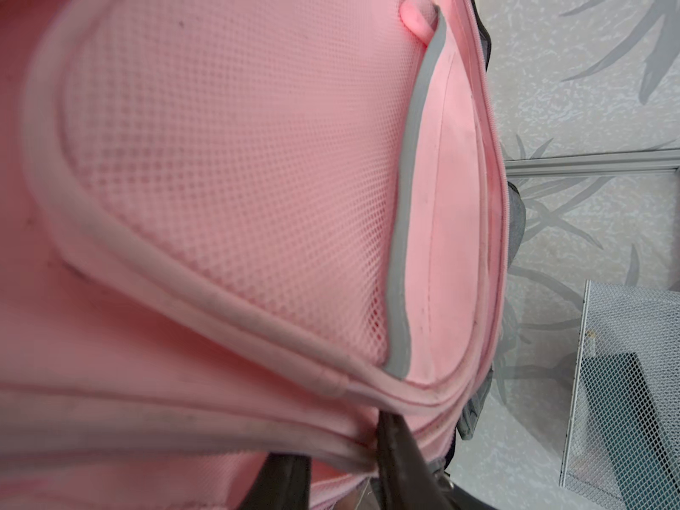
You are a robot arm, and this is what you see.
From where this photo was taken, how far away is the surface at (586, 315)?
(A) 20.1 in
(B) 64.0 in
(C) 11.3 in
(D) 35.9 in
(A) 20.1 in
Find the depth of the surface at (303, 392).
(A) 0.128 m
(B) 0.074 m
(B) 0.074 m
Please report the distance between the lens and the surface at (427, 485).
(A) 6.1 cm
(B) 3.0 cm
(A) 6.1 cm
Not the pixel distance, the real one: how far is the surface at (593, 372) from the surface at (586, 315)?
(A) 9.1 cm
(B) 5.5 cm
(A) 9.1 cm
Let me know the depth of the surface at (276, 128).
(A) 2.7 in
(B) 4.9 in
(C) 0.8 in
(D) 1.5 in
(A) 2.7 in
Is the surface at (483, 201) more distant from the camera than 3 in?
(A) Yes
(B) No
(A) Yes
